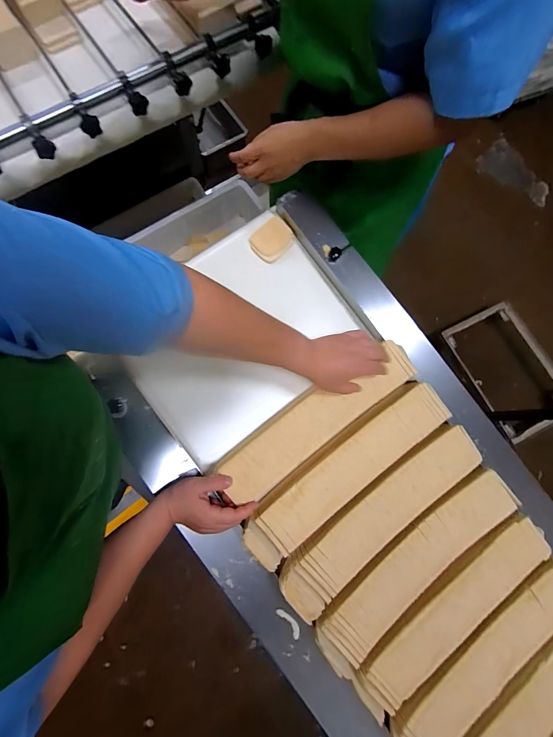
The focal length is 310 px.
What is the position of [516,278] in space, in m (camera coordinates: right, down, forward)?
(1.246, -0.480, 1.657)

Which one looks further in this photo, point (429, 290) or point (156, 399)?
point (429, 290)

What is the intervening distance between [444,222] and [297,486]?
1873 mm

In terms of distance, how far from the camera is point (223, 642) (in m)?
1.203

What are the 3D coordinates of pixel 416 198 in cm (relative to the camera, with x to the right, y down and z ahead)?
(25.6, -31.9, 57.3)

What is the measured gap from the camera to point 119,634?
1.096m

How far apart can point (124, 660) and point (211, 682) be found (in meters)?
0.328

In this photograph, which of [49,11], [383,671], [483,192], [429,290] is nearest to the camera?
[383,671]

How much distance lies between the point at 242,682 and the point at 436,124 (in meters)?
1.694

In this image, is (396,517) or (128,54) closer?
(396,517)

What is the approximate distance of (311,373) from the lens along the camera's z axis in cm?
42.8

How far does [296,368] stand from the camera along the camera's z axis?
0.421 m

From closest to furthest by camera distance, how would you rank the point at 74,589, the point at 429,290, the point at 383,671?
the point at 74,589 < the point at 383,671 < the point at 429,290

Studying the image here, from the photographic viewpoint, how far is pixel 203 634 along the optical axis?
46.84 inches

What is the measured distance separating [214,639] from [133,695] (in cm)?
29.5

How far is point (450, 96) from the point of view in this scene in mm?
356

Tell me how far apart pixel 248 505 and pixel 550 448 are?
5.053 feet

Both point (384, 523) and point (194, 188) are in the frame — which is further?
point (194, 188)

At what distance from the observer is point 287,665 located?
48.9cm

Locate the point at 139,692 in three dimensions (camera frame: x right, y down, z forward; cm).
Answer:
(-47.4, 110.3, 106.0)

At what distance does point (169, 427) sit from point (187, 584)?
1041 mm

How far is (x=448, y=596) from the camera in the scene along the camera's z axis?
1.630 feet

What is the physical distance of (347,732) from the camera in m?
0.476
